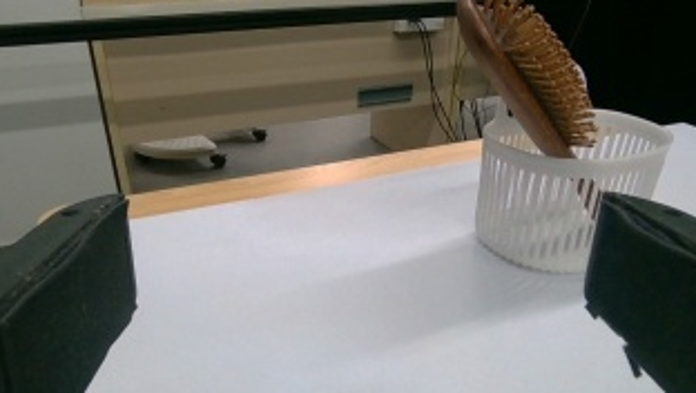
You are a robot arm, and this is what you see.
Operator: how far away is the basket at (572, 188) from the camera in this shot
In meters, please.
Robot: 0.33 metres
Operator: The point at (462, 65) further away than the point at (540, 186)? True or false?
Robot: true
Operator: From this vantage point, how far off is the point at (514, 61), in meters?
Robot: 0.28 metres
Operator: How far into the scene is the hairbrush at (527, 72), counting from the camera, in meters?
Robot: 0.29 metres
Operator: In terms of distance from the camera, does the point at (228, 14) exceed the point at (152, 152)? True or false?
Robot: false
